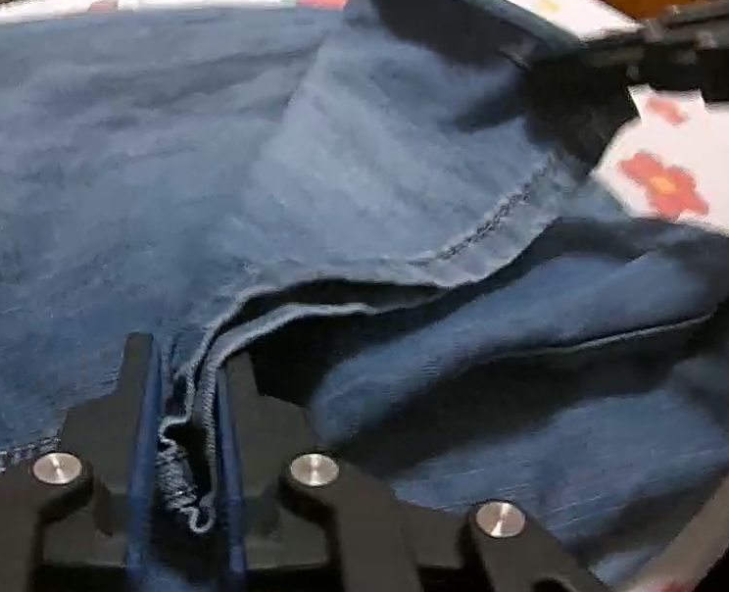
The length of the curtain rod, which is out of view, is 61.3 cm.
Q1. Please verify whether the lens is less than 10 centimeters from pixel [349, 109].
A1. No.

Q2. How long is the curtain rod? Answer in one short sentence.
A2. The curtain rod is 61.3 cm long.

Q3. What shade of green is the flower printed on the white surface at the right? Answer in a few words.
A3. It's not green; it's red.

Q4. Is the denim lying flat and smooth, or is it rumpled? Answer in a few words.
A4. Rumpled, with folds

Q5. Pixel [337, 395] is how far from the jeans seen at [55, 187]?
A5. Approx. 10.7 centimeters.

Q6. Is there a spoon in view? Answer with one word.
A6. No

